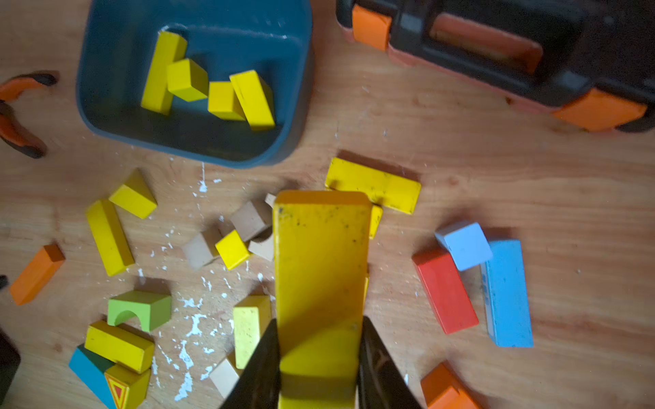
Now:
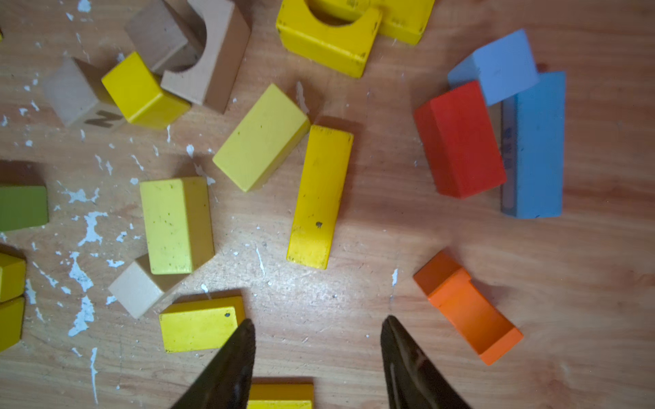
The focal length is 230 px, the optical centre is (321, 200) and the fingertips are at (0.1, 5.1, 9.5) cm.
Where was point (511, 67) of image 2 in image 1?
[473, 248]
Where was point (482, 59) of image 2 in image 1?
[451, 242]
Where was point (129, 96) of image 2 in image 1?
[229, 254]
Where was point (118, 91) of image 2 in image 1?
[224, 252]
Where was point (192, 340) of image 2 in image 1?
out of view
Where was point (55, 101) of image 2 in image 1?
[188, 255]
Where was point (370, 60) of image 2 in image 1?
[379, 222]
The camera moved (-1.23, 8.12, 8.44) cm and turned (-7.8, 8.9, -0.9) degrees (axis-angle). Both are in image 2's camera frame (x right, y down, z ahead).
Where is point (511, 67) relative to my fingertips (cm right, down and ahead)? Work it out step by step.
Same point in image 1: (473, 248)
Lens distortion: small, but non-square pixels can throw off triangulation
Depth ≈ 13.0 cm
Right of the camera ≈ 10.8 cm
Down from the camera ≈ -7.0 cm
From the fingertips = (right, down, depth) - fingertips = (10.8, -7.0, 13.0) - (0.1, 5.1, 9.5) = (10.7, -12.1, 3.5) cm
Between the fingers? no
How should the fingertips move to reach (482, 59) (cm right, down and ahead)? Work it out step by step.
Same point in image 1: (451, 242)
Lens distortion: small, but non-square pixels can throw off triangulation
Depth ≈ 13.0 cm
Right of the camera ≈ 9.2 cm
Down from the camera ≈ -7.5 cm
From the fingertips = (right, down, depth) - fingertips = (9.2, -7.5, 13.0) - (0.1, 5.1, 9.5) = (9.1, -12.6, 3.5) cm
Between the fingers? no
